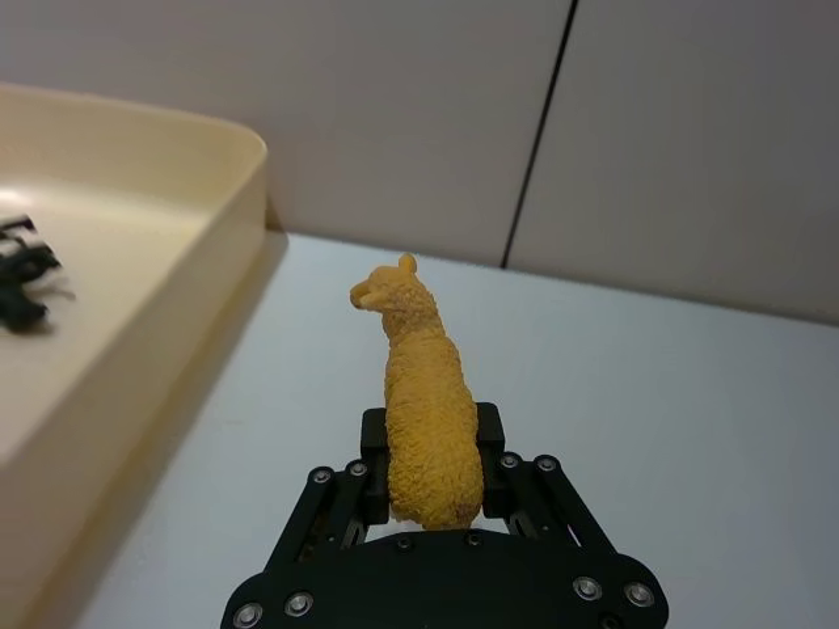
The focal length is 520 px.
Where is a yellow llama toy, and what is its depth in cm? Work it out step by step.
Pixel: (424, 372)
Endpoints: (386, 400), (466, 385)
Span in the image = sqrt((466 - 386)^2 + (400 - 385)^2) = 81 px
Real span: about 2.6 cm
Depth = focal length * real span / span in the image = 520 * 2.6 / 81 = 16.7 cm
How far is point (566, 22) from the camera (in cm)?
30.2
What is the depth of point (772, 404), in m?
0.33
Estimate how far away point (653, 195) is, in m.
0.36
